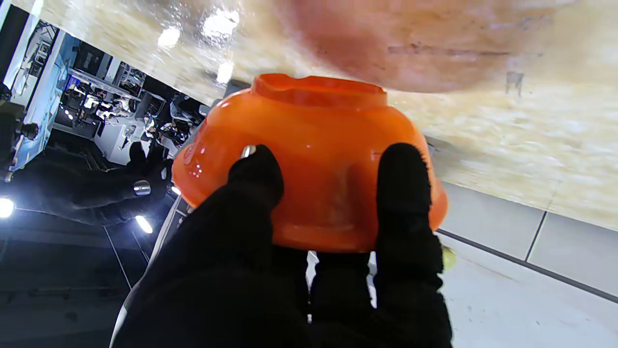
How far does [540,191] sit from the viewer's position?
352mm

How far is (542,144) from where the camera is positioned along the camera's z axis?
22.6 cm

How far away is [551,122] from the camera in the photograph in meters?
0.187

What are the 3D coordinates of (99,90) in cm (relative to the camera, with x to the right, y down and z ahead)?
(-298.2, -136.4, 400.6)

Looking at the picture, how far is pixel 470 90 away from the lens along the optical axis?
192mm

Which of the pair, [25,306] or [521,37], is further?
[25,306]

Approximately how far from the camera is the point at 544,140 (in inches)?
8.56

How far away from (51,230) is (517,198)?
454.7 cm

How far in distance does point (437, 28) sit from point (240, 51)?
0.730ft

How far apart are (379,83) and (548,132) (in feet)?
0.449

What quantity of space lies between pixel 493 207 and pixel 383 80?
411 millimetres

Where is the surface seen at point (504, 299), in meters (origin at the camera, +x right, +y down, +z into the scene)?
(0.362, 0.206, 0.449)

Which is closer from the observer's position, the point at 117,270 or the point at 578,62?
the point at 578,62

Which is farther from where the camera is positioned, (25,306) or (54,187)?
(25,306)

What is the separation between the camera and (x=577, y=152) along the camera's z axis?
21.2 cm

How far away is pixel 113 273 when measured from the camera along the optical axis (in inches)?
136.05

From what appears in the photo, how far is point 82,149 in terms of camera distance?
4137 mm

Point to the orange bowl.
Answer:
(309,154)
